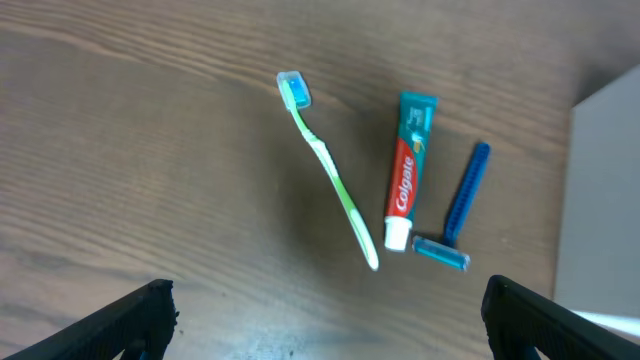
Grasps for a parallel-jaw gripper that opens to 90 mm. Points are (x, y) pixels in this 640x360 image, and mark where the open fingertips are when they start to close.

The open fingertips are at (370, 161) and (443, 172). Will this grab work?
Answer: Yes

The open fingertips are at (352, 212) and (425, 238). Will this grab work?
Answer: No

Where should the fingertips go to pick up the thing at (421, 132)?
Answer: [[379, 157], [432, 172]]

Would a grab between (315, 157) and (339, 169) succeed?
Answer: No

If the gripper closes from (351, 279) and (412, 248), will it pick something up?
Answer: No

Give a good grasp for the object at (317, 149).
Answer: [[308, 161], [336, 152]]

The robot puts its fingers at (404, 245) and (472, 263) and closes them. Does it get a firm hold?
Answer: No

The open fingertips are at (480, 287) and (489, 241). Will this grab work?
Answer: No

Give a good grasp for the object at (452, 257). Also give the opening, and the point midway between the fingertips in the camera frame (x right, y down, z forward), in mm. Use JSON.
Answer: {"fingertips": [[427, 271], [442, 233]], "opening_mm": 34, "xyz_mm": [92, 58, 264]}

